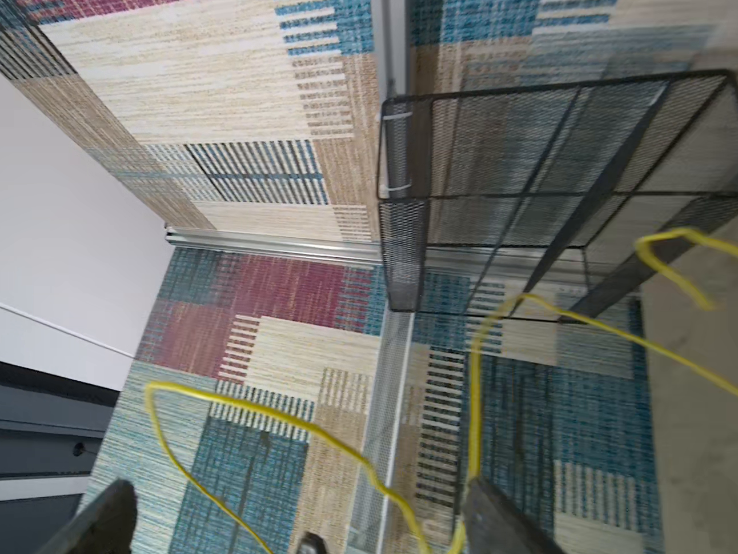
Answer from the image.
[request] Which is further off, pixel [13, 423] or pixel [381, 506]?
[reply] pixel [13, 423]
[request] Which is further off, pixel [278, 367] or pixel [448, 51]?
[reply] pixel [278, 367]
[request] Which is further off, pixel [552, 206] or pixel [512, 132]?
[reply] pixel [552, 206]
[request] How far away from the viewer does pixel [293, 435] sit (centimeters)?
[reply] 70.6
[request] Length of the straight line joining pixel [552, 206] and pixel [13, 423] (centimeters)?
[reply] 272.1
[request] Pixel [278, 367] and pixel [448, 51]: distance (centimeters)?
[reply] 57.8
